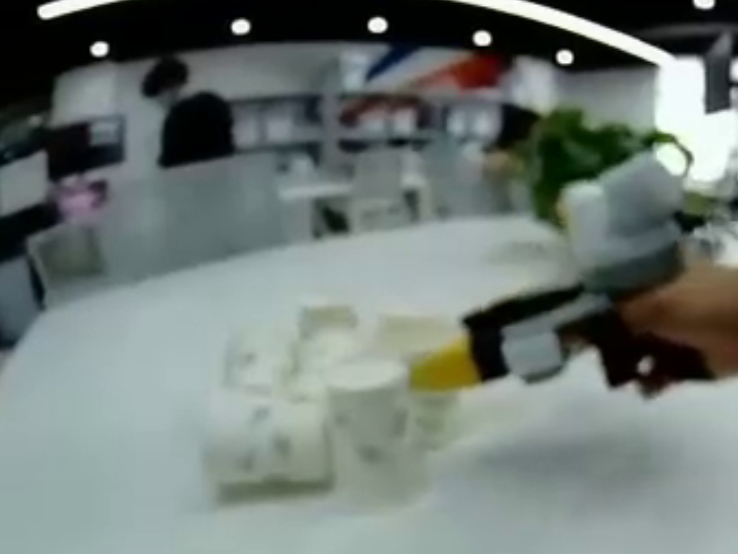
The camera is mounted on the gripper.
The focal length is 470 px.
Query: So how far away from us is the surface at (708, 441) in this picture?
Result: Close to 28.4 centimeters.
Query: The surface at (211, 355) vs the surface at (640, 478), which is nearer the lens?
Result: It's the surface at (640, 478).
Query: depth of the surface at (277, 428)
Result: 28.6 centimeters from the camera.
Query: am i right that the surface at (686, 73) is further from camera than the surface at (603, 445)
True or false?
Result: True
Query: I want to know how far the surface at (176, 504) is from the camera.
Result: Its depth is about 29.1 centimeters.
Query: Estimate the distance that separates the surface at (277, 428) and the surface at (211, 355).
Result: That's roughly 30.2 centimeters.
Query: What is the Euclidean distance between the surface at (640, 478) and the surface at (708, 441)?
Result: 8.8 centimeters
